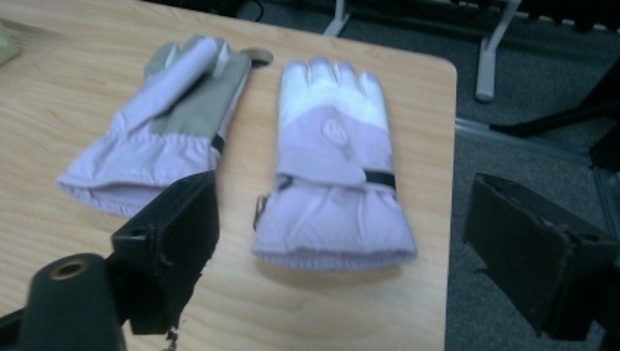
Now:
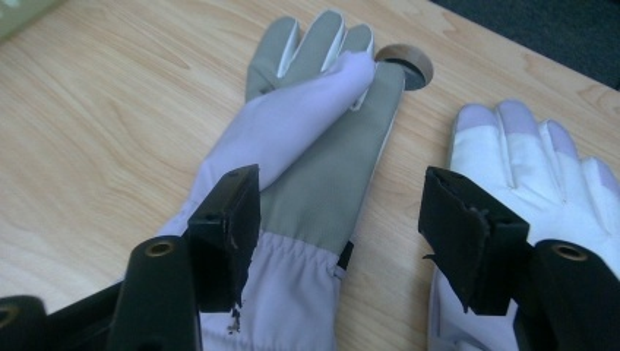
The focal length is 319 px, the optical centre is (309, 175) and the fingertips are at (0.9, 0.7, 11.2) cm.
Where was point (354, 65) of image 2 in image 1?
[203, 43]
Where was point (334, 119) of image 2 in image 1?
[197, 72]
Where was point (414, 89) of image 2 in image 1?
[262, 67]
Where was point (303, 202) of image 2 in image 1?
[184, 118]
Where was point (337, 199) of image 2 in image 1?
[206, 114]
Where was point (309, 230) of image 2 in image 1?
[188, 129]
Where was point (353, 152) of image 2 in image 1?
[216, 94]
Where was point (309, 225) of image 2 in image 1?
[188, 127]
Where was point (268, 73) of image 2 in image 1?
[158, 69]
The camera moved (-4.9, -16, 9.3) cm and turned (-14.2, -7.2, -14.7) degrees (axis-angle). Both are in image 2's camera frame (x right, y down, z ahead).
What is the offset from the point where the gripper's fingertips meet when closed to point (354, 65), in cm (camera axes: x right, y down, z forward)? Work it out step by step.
Same point in image 1: (203, 43)
Lens distortion: small
Without the rotation = (203, 43) rotated by (14.2, 7.2, 14.7) degrees = (285, -78)
Shift in y = -78 − 65 = -143 px
Pixels from centre = -78 − 175 = -253 px
Depth = (focal length × move down − pixels from centre × move ahead) / shift = (319 × (-16) − (-253) × 9.3) / (-143) = (-5104 − (-2352.9)) / (-143) = -2751.1 / (-143) = 19.2 cm
Right of the camera = (x − centre x) × depth / focal length = (354 − 309) × 19.2 / 319 = 2.7 cm
Down from the camera = (y − centre y) × depth / focal length = (65 − 175) × 19.2 / 319 = -6.6 cm
Offset = (right, down, depth) − fingertips = (2.7, -6.6, 19.2) − (0.9, 0.7, 11.2) = (1.8, -7.3, 8.0) cm
Would the fingertips close on that exact spot? no
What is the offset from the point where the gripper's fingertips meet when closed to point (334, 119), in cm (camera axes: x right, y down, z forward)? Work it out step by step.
Same point in image 1: (197, 72)
Lens distortion: small
Without the rotation = (197, 72) rotated by (14.2, 7.2, 14.7) degrees = (272, -43)
Shift in y = -43 − 119 = -162 px
Pixels from centre = -43 − 175 = -218 px
Depth = (focal length × move down − pixels from centre × move ahead) / shift = (319 × (-16) − (-218) × 9.3) / (-162) = (-5104 − (-2027.4)) / (-162) = -3076.6 / (-162) = 19.0 cm
Right of the camera = (x − centre x) × depth / focal length = (334 − 309) × 19.0 / 319 = 1.5 cm
Down from the camera = (y − centre y) × depth / focal length = (119 − 175) × 19.0 / 319 = -3.3 cm
Offset = (right, down, depth) − fingertips = (1.5, -3.3, 19.0) − (0.9, 0.7, 11.2) = (0.6, -4.0, 7.8) cm
Would the fingertips close on that exact spot? no
